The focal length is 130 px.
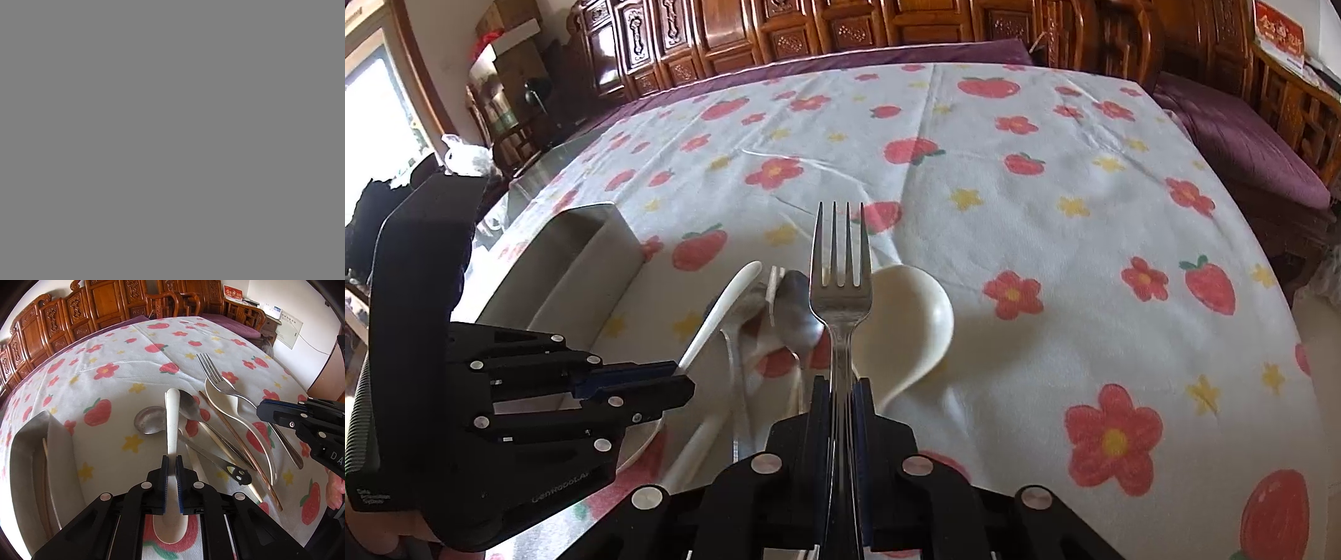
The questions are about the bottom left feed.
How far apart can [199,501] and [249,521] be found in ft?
0.108

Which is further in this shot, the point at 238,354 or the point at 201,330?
the point at 201,330

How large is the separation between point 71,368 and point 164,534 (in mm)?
395

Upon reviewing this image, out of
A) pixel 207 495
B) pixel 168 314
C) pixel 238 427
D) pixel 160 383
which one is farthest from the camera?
pixel 168 314

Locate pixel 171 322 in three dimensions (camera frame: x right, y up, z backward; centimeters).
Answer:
(-0.4, 39.4, -38.7)

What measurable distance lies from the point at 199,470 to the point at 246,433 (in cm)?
8.3

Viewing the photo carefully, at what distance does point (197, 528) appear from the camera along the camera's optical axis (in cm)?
10.4

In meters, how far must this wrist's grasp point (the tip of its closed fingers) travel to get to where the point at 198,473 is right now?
0.032

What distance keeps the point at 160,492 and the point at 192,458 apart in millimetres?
76

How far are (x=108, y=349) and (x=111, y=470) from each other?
304 millimetres

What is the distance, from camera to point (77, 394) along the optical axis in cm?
19.6

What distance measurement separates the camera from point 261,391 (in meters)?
0.201

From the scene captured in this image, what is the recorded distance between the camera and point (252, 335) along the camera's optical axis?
2.208ft

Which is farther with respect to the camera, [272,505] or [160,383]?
[160,383]

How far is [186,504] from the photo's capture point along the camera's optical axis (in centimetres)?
6.7

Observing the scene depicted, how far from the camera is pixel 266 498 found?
114 millimetres

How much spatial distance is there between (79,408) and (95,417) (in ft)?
0.152

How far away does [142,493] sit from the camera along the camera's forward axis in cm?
6.9

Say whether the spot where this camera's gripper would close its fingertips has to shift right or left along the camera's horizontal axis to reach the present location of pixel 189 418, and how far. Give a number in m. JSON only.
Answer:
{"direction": "right", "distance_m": 0.020}

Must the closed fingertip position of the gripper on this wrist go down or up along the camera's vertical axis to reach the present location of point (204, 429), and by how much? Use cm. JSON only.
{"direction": "up", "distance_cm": 3.2}

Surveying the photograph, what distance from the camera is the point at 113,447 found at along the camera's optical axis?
14.8 centimetres

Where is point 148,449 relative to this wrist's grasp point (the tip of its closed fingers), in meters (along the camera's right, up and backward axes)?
(-0.027, 0.009, -0.018)

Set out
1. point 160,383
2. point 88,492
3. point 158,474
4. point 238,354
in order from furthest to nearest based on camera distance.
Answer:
point 238,354 → point 160,383 → point 88,492 → point 158,474

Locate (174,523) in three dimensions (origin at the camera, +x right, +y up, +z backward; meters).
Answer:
(0.002, -0.094, -0.104)

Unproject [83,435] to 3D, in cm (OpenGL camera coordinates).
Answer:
(-12.5, -1.2, -15.6)

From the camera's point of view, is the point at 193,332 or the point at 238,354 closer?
the point at 238,354

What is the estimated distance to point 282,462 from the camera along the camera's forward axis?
13.4cm
